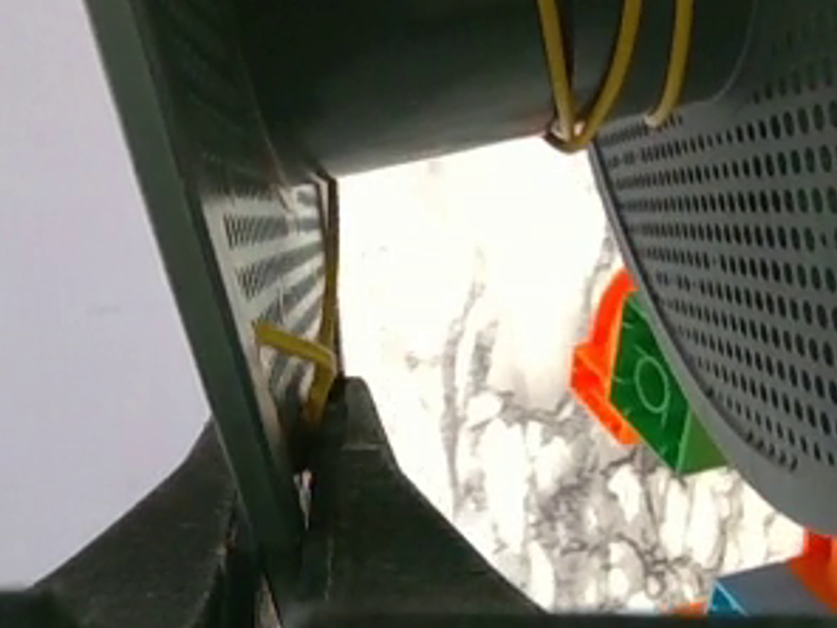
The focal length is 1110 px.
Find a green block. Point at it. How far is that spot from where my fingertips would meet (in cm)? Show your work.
Where the fingertips would meet: pixel (310, 394), depth ≈ 14.9 cm
Green block: pixel (648, 397), depth ≈ 26.4 cm
Ahead = object depth - fingertip depth = 26.4 - 14.9 = 11.5 cm
Right of the fingertips ≈ 7.6 cm
Down from the fingertips ≈ 1.6 cm
Total distance = sqrt(ahead^2 + right^2 + down^2) = sqrt(11.5^2 + 7.6^2 + 1.6^2) = 13.9 cm
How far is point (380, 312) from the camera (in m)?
0.557
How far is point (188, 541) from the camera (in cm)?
8.8
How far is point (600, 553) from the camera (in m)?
0.378
